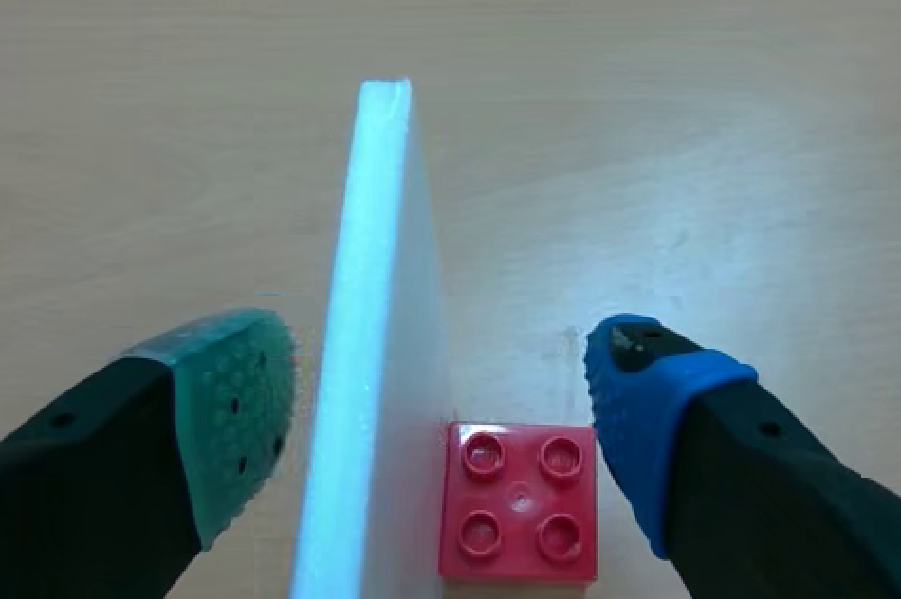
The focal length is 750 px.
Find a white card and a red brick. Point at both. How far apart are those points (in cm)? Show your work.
White card: at (367, 385), depth: about 8.3 cm
Red brick: at (520, 503), depth: about 16.2 cm
Gap across the image: about 3.7 cm
Depth gap = 16.2 - 8.3 = 7.9 cm
Total distance = sqrt(gap across the image^2 + depth gap^2) = sqrt(3.7^2 + 7.9^2) = 8.7 cm
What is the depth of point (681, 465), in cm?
11.2
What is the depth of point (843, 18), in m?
0.245
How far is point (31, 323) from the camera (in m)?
0.206
